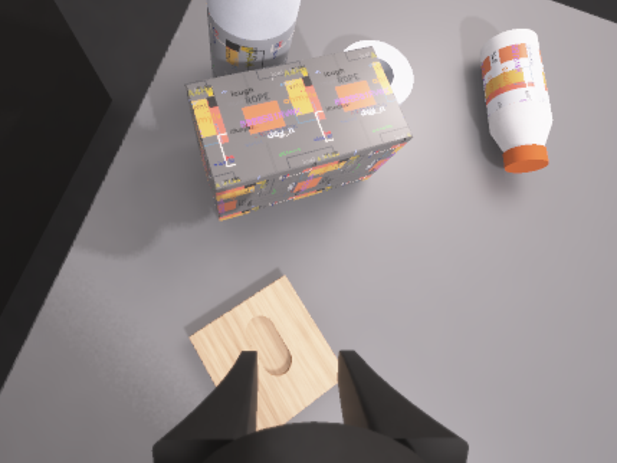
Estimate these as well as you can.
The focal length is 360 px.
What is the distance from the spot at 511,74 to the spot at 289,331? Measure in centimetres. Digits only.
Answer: 27
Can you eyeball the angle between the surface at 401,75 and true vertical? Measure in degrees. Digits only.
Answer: 90
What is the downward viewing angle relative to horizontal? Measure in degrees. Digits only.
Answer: 74
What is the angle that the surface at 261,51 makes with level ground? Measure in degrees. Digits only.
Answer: 90
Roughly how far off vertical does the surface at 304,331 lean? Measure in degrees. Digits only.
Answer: 90
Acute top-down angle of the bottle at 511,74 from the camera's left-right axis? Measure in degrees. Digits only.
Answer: 88
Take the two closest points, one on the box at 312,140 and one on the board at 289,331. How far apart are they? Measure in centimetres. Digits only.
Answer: 5
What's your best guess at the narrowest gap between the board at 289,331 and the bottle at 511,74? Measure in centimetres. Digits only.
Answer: 20
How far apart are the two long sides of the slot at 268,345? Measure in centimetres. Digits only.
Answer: 2
